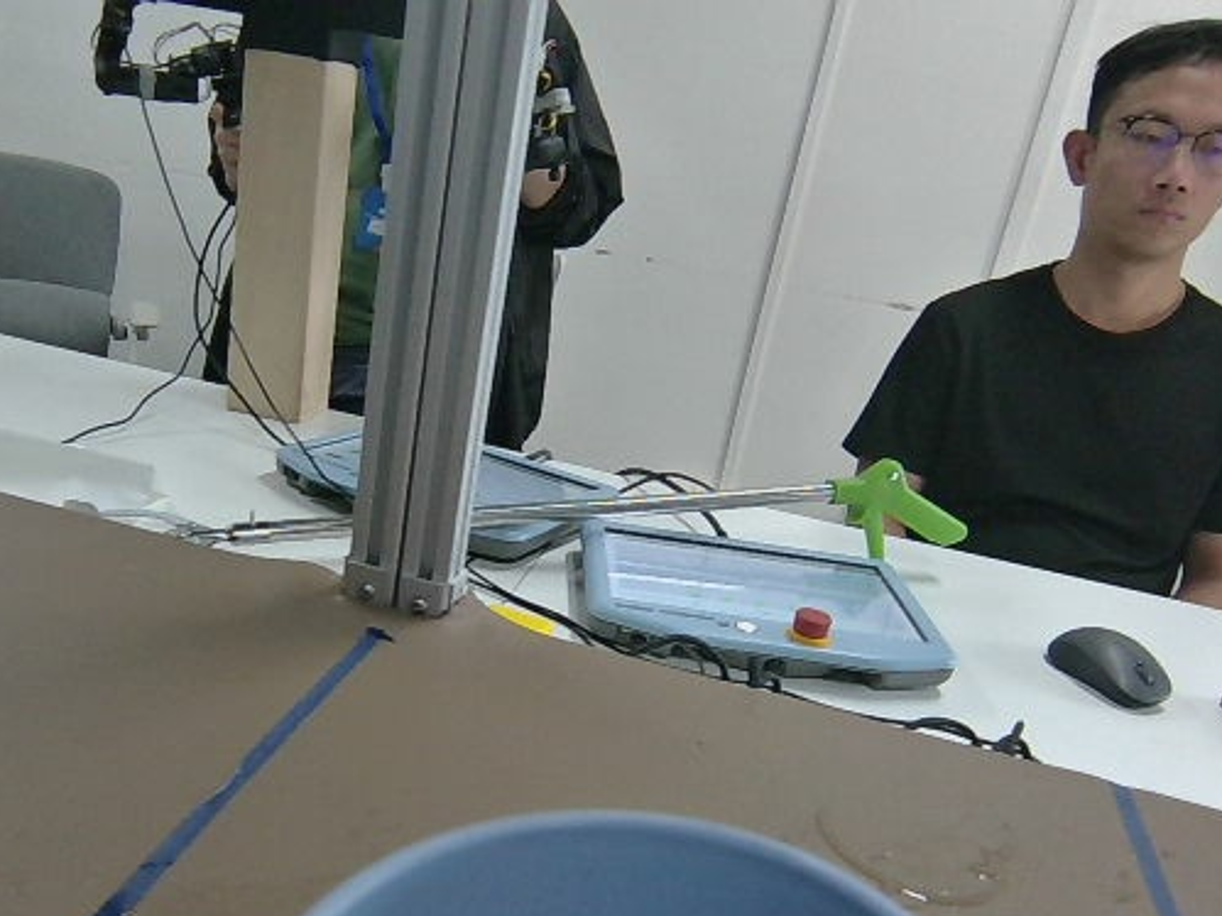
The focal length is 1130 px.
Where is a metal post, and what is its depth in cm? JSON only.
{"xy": [442, 292], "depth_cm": 58.2}
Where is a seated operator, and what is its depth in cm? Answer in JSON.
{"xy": [1115, 344], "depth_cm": 137.5}
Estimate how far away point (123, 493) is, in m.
1.007
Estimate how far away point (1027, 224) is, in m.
2.210
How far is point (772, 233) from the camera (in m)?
2.355
